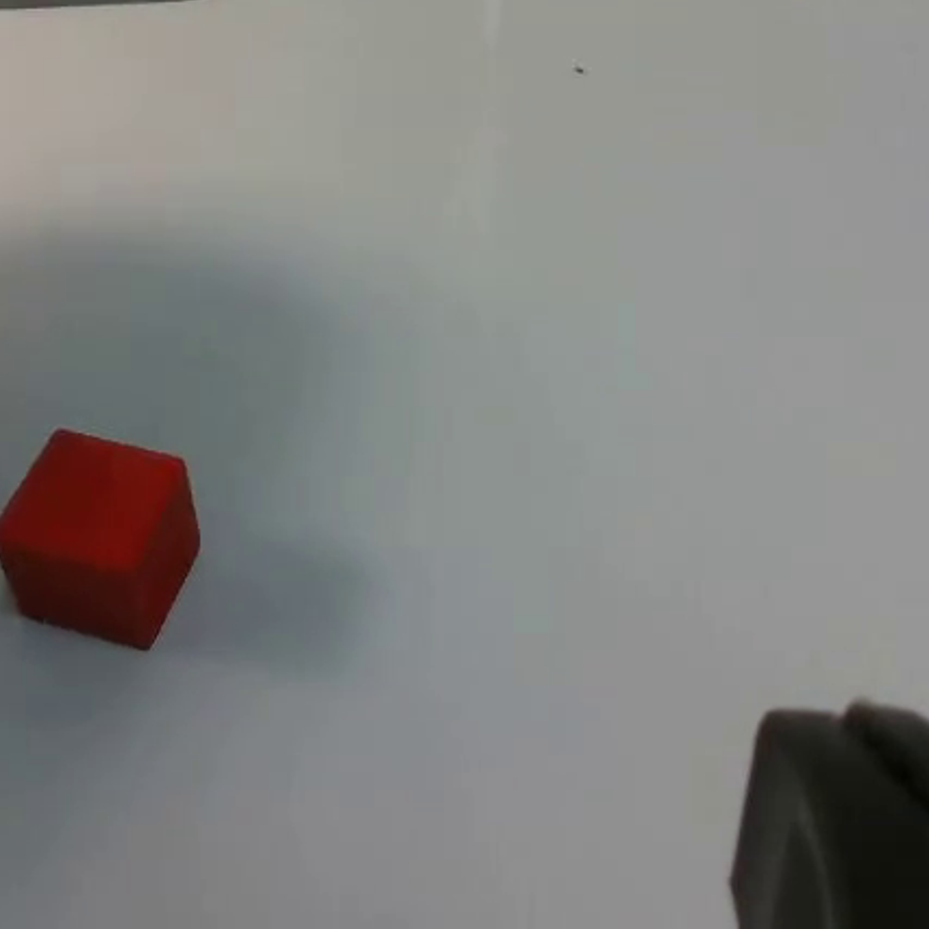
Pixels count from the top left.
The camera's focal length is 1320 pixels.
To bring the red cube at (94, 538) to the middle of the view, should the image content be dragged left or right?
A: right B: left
A

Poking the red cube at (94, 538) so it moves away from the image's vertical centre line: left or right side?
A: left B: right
B

